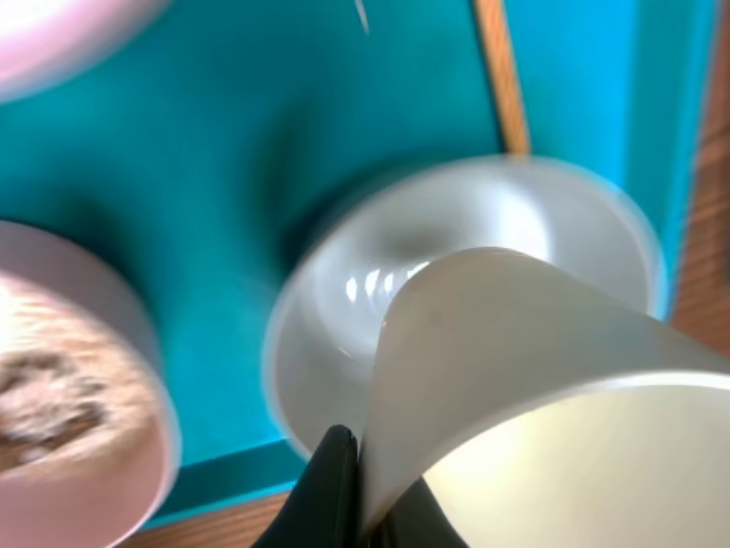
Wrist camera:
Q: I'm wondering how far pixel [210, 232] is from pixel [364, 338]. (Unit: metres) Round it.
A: Roughly 0.06 m
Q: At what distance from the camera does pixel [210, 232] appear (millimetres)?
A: Roughly 162 mm
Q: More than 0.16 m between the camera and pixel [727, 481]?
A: No
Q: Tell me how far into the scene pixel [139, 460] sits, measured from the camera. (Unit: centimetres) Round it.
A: Roughly 17 cm
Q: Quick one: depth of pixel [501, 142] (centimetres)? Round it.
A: Roughly 16 cm
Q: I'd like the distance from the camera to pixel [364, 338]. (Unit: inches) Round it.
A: Roughly 7 in
